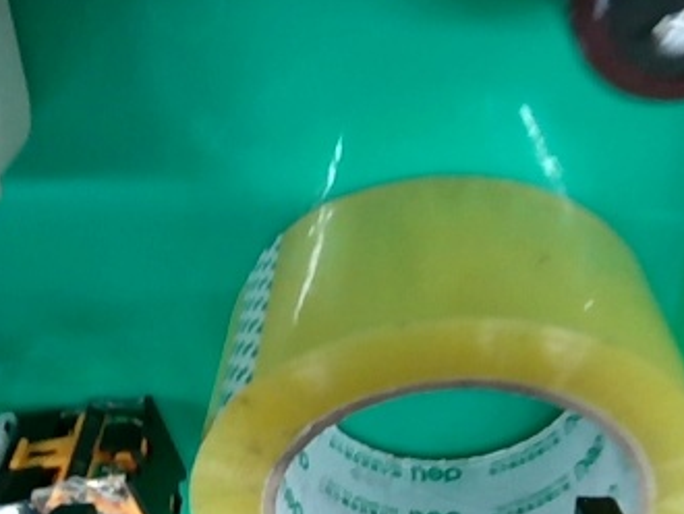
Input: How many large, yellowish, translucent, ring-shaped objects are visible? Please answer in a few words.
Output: Only one
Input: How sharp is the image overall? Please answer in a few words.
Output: Soft and slightly blurry
Input: Quick one: depth of the tape near (459, 411)? Report lengths in meters. Round it. Number only.
Output: 0.22
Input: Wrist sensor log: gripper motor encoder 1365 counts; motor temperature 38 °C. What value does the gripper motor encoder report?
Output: The gripper motor encoder reports 1365 counts.
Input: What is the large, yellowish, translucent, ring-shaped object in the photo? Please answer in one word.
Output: Tape
